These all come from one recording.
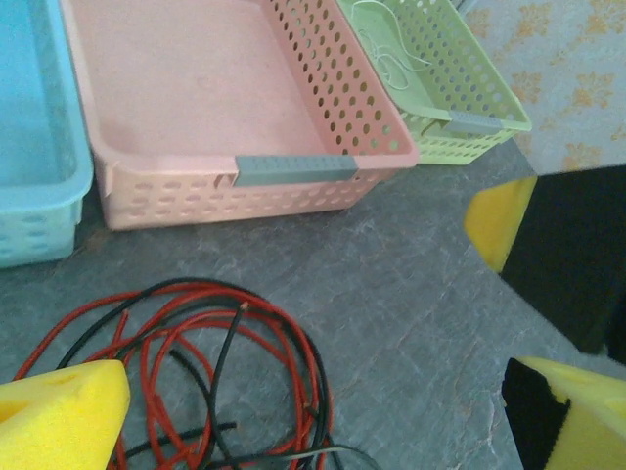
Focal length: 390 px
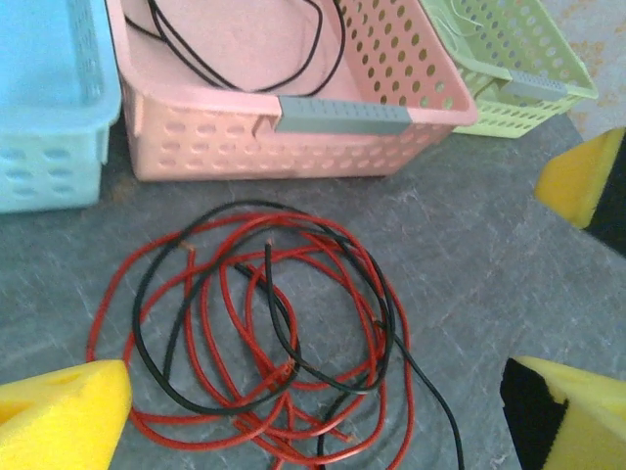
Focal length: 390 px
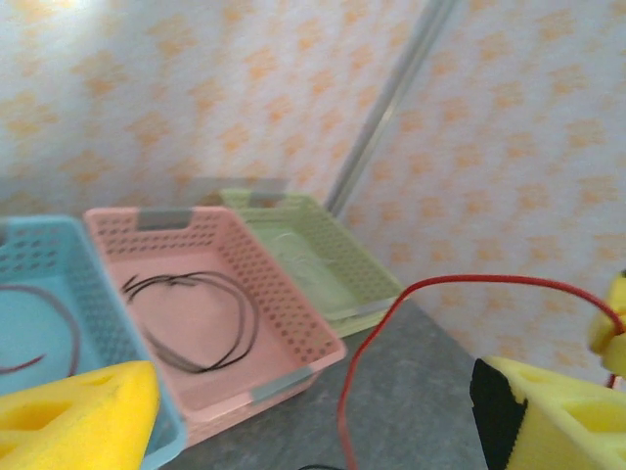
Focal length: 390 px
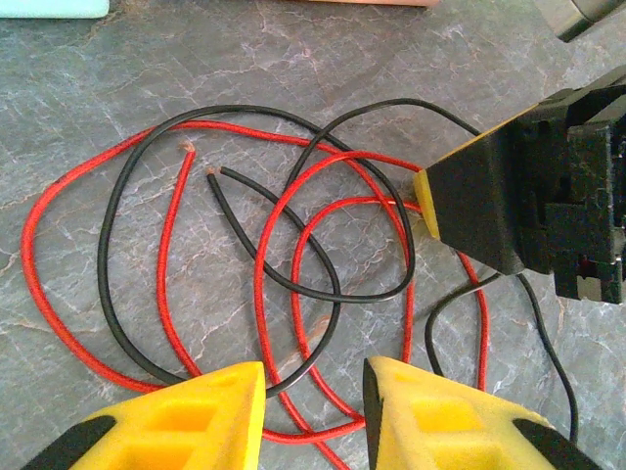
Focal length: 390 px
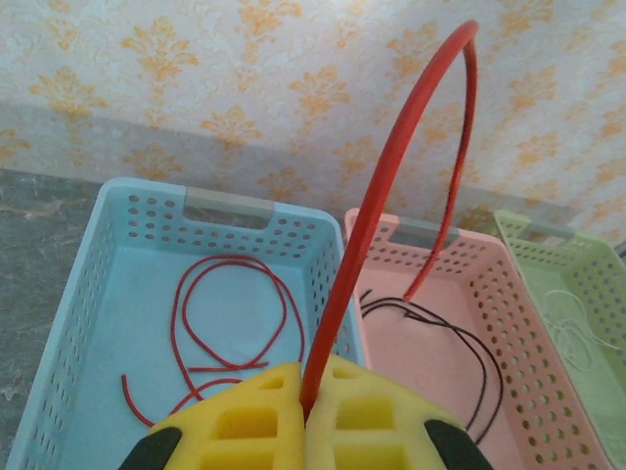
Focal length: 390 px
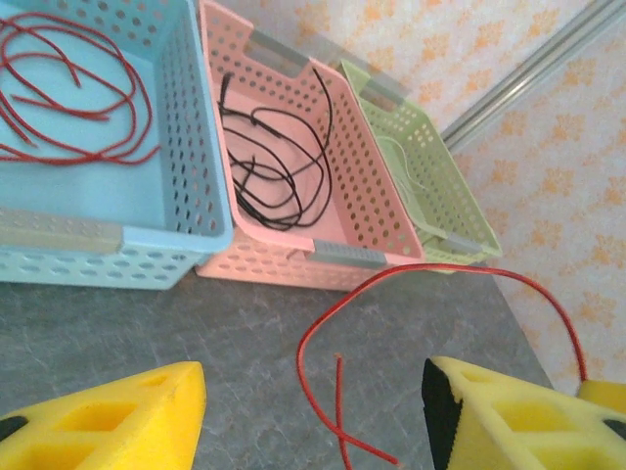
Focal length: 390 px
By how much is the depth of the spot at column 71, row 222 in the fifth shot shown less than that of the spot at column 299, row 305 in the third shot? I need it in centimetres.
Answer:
12.9 cm
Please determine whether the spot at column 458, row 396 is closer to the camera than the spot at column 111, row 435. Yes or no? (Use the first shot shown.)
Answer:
No
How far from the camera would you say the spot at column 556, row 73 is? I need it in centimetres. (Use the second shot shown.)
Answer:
38.8 cm
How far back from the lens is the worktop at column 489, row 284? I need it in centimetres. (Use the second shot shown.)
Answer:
30.6 cm
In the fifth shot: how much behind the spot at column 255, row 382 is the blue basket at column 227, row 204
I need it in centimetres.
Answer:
26.5 cm
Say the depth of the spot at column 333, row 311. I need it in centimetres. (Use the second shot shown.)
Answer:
23.6 cm
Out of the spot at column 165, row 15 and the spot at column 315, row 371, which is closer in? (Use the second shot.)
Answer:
The spot at column 315, row 371
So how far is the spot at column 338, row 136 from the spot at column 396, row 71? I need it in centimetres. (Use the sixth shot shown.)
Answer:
23.1 cm
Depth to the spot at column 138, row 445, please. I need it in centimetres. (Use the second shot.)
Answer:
16.7 cm
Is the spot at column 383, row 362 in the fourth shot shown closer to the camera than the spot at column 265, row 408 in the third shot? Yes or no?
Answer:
Yes
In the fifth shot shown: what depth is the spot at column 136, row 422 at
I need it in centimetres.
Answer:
28.5 cm
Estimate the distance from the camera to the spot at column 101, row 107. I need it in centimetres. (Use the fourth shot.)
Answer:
15.3 cm
